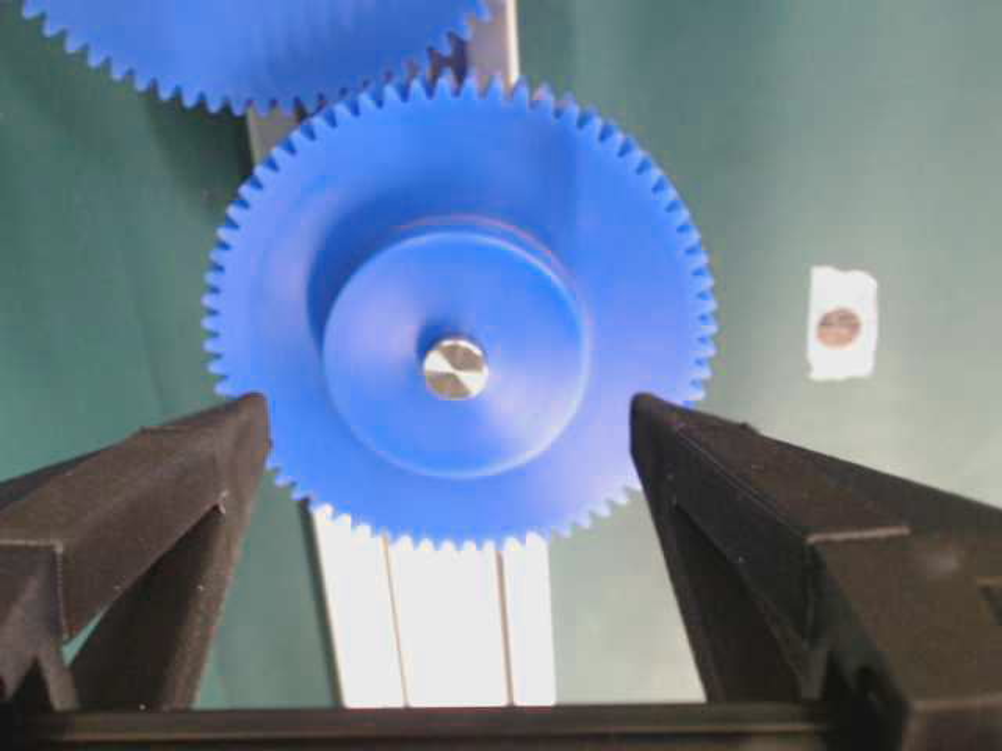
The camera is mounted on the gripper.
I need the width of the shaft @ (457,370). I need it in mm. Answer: Width-wise, the shaft @ (457,370) comes in at 12 mm.
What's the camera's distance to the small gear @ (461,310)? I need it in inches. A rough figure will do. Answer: The depth of the small gear @ (461,310) is 7 in.
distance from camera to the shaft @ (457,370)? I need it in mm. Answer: The shaft @ (457,370) lies at roughly 184 mm from the camera.
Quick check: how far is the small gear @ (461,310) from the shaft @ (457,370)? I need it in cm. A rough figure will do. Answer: The small gear @ (461,310) and the shaft @ (457,370) sit about 1 cm from each other.
